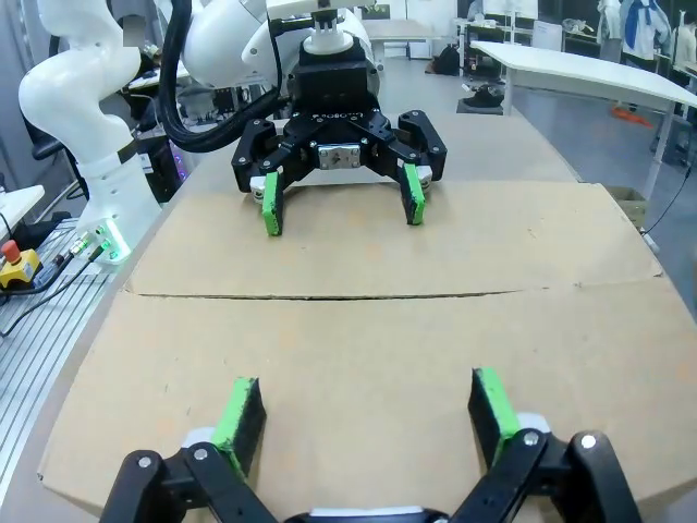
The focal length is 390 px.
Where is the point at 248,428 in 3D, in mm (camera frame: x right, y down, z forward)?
(-33, 51, 118)

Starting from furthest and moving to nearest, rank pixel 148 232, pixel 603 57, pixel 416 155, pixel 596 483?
pixel 603 57, pixel 148 232, pixel 416 155, pixel 596 483

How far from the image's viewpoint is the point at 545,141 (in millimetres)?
611

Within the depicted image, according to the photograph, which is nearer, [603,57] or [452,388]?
[452,388]

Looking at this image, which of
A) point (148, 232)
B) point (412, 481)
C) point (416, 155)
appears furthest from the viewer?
point (148, 232)

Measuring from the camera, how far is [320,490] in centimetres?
11.7

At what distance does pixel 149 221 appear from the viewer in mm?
654

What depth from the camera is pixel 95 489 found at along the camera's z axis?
114mm

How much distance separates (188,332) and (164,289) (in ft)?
0.135

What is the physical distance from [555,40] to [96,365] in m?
5.056

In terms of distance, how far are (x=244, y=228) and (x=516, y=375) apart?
0.647ft

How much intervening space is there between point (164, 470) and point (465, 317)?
0.450 feet

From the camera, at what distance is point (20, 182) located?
2165 millimetres

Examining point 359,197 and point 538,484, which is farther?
point 359,197

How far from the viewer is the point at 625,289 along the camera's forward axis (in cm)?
17.8

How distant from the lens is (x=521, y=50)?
1374 millimetres

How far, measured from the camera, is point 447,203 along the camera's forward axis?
27.5 cm

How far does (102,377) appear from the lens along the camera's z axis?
0.156m

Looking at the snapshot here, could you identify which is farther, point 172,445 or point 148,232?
point 148,232

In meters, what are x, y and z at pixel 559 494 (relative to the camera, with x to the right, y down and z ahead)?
(0.059, 0.062, 0.087)

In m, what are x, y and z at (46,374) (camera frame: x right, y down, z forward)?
(-0.464, 0.156, 0.461)

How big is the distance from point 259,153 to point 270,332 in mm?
156

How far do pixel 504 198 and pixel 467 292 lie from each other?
125mm
